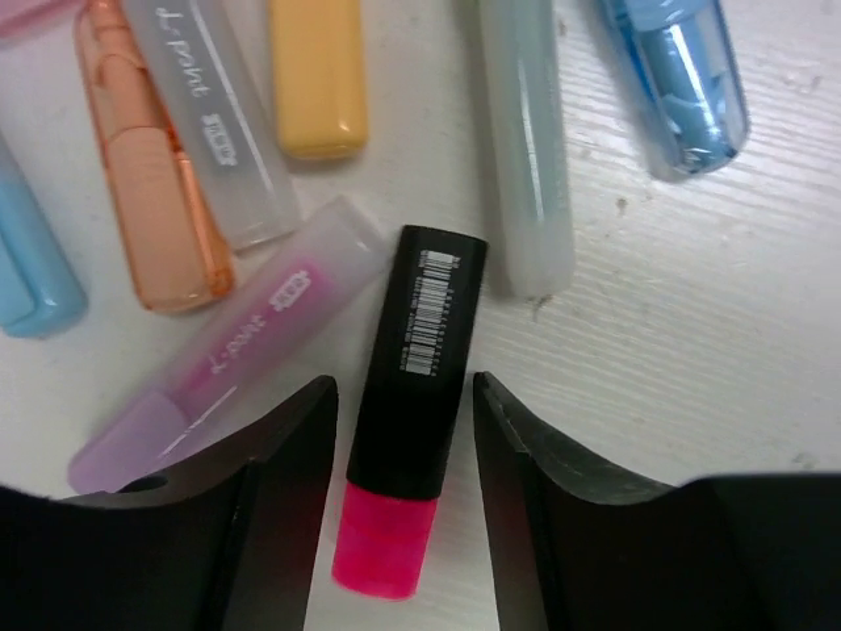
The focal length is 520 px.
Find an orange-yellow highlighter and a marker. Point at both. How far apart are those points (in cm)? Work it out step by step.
Orange-yellow highlighter: pixel (317, 33), depth ≈ 12.4 cm
Marker: pixel (422, 347), depth ≈ 13.6 cm
Difference across the image ≈ 8.0 cm
Depth difference = 13.6 - 12.4 = 1.2 cm
Distance = sqrt(difference across the image^2 + depth difference^2) = sqrt(8.0^2 + 1.2^2) = 8.1 cm
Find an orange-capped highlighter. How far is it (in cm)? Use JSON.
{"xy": [176, 250], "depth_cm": 13.7}
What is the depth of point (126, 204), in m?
0.137
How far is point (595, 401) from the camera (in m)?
0.148
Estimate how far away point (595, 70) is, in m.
0.136
